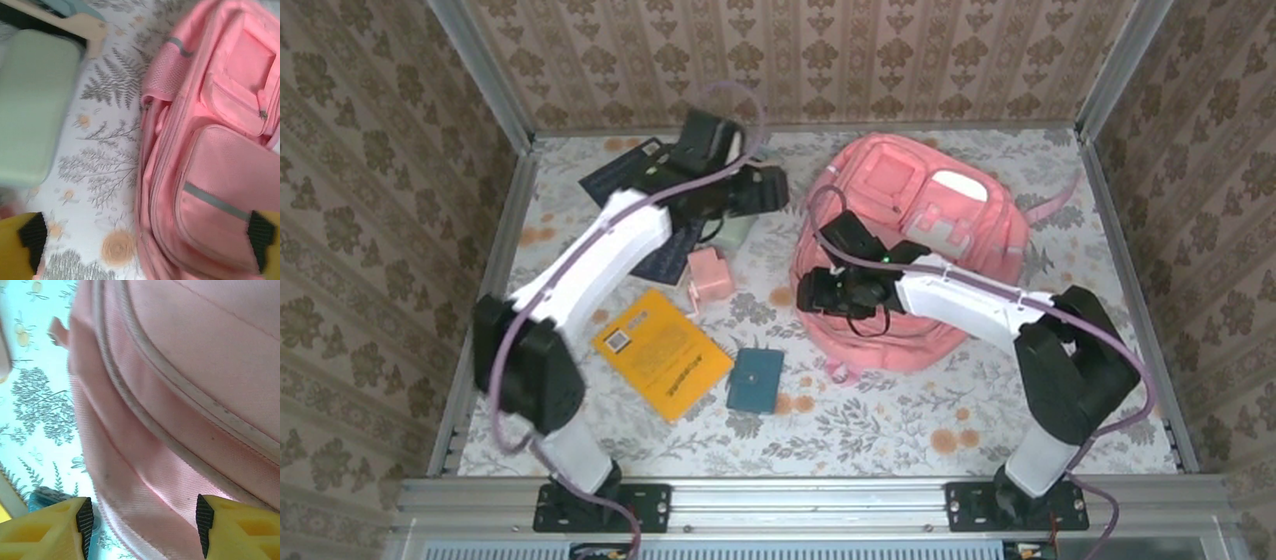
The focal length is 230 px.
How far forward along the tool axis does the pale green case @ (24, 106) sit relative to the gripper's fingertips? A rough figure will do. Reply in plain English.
Along the tool axis, the pale green case @ (24, 106) sits beyond the tool tip by 6in.

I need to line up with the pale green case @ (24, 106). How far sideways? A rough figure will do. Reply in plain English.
The side-to-side move that centers the gripper on the pale green case @ (24, 106) is 5in left.

